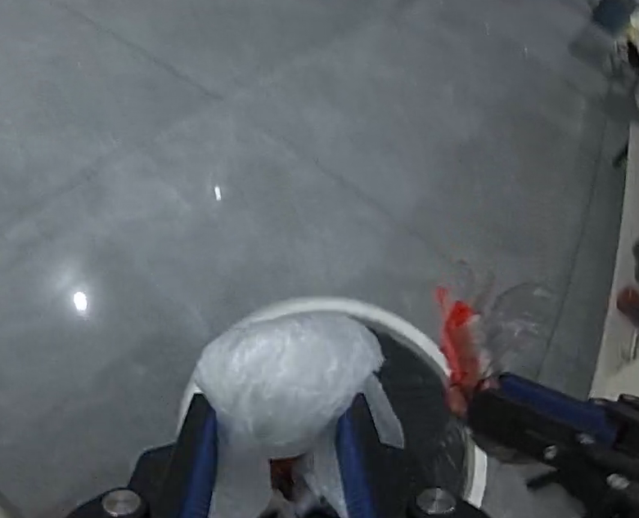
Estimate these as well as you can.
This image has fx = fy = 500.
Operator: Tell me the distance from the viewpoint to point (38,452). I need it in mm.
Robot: around 496 mm
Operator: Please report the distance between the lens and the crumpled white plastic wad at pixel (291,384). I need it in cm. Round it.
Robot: around 12 cm
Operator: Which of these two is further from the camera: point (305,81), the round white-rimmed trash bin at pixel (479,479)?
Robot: point (305,81)
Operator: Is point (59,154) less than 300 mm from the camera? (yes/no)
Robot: no
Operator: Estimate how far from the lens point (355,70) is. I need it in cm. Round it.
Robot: around 117 cm
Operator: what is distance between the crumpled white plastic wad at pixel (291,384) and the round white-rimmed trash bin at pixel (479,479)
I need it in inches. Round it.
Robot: around 12 in
